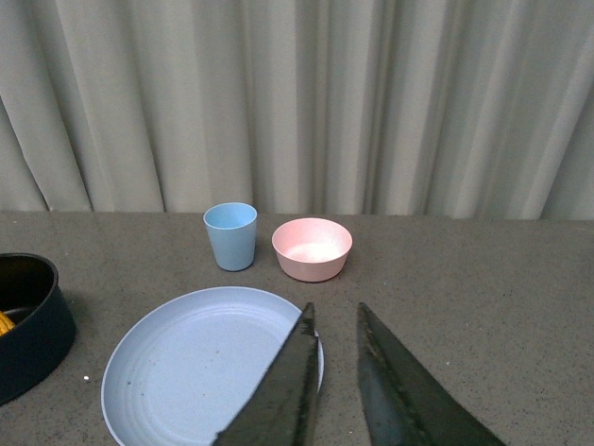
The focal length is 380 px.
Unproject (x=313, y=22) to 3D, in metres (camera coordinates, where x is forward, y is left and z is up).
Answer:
(0.589, -0.025, 0.314)

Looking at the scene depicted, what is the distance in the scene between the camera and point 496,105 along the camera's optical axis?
620 mm

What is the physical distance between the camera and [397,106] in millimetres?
651

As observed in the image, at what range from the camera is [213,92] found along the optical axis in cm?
61.2

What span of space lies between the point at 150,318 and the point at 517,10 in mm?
663

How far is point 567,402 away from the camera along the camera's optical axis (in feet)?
1.241

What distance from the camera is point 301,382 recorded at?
7.0cm

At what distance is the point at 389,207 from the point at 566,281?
308mm

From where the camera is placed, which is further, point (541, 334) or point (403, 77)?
point (403, 77)

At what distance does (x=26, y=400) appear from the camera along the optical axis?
38.6 centimetres

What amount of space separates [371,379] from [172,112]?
0.645 meters

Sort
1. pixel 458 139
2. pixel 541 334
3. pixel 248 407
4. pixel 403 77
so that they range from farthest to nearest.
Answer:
pixel 458 139, pixel 403 77, pixel 541 334, pixel 248 407

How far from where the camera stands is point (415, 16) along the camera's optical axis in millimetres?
574

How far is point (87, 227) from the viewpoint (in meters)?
0.685

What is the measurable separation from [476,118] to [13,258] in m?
0.714

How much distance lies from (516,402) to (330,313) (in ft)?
0.725

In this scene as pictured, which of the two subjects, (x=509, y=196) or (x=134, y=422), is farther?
(x=509, y=196)

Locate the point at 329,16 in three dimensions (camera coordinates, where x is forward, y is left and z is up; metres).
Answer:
(0.590, -0.050, 0.324)

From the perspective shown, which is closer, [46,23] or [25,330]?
[25,330]

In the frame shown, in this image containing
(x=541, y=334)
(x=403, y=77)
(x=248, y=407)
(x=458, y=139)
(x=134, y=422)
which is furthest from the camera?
(x=458, y=139)

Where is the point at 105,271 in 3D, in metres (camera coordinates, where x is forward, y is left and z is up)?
(0.572, 0.294, -0.075)

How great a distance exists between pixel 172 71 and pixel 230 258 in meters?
0.318

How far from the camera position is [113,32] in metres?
0.573
